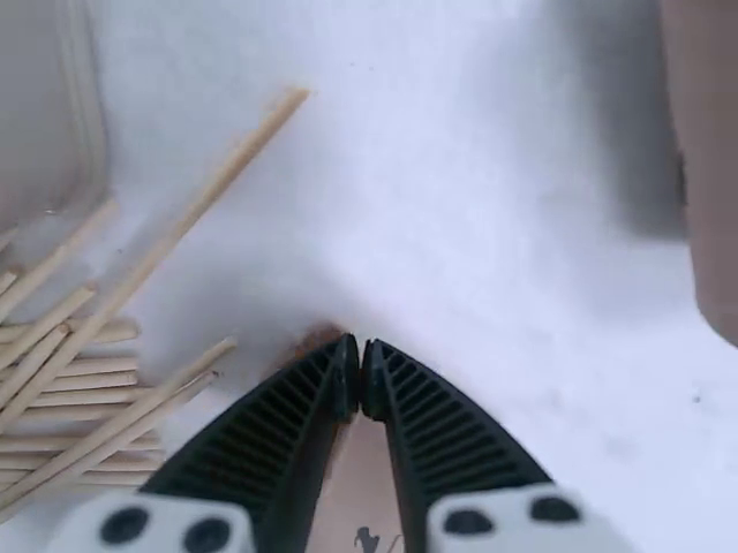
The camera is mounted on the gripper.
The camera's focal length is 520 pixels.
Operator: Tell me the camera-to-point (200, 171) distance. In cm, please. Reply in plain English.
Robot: About 14.8 centimetres.
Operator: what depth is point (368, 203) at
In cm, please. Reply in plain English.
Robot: 15.0 centimetres or so.
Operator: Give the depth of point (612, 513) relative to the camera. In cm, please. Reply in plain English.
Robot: 20.3 centimetres.
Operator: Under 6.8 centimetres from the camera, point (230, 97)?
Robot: No.
